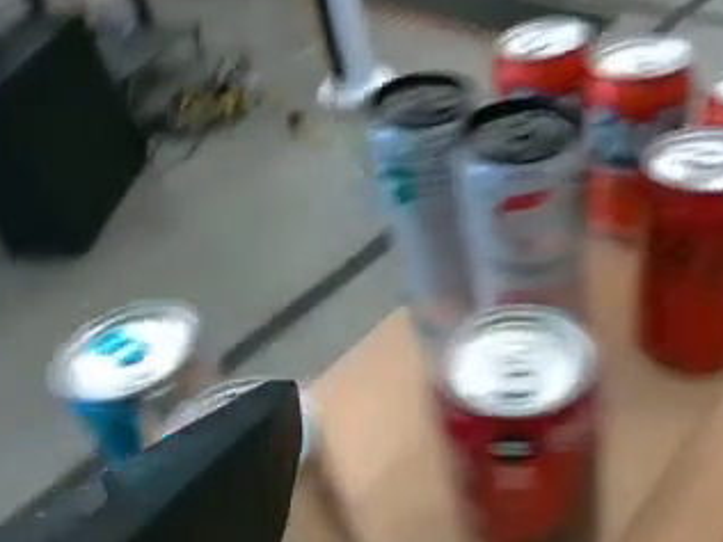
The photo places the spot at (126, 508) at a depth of 7 cm.
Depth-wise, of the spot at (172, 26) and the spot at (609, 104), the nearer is the spot at (609, 104).
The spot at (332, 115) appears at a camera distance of 283 cm.
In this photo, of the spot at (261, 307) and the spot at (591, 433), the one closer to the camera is the spot at (591, 433).
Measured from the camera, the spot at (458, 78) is 36 cm away.
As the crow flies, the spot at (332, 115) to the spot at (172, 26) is 114 cm.
